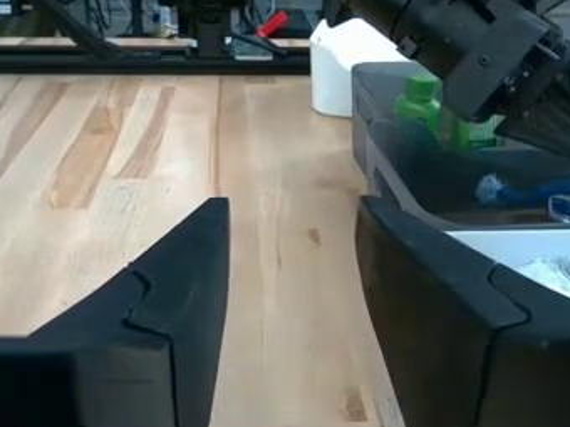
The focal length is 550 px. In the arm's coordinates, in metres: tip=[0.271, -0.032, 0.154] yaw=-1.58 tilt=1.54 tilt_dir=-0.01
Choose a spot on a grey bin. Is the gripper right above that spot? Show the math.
Grey bin: pixel (424, 176)
Going straight down, the gripper lands: below the image
Gap right in the image ≈ 0.117 m
Gap up in the image ≈ 0.270 m
Image right, in the arm's axes = (cos(yaw), sin(yaw)) = (cos(-1.58), sin(-1.58)) = (-0.009, -1.000)
Image up, in the arm's axes = (-sin(yaw), cos(yaw)) = (1.000, -0.009)
Move = gap right × image right + gap up × image up = 0.117 × (-0.009, -1.000) + 0.270 × (1.000, -0.009) = (0.269, -0.119) m
New position = tip + move = (0.271, -0.032) + (0.269, -0.119) = (0.540, -0.151) m
Length of the move = √(0.269² + (-0.119)²) = 0.294 m
Lined up (within 0.02 m)? 0.294 ≥ 0.02, so no
